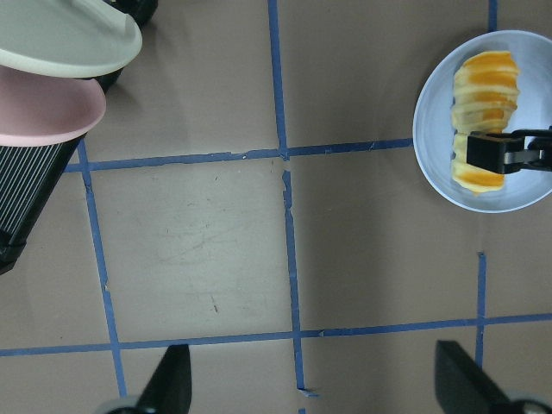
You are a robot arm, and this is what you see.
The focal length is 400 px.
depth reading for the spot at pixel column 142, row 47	0.448 meters
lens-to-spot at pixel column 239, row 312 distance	0.515 meters
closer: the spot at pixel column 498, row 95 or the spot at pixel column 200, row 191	the spot at pixel column 498, row 95
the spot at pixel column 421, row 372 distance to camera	0.534 meters
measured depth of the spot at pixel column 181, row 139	0.469 meters
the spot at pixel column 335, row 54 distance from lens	0.450 meters
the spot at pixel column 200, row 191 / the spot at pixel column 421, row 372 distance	0.376 meters
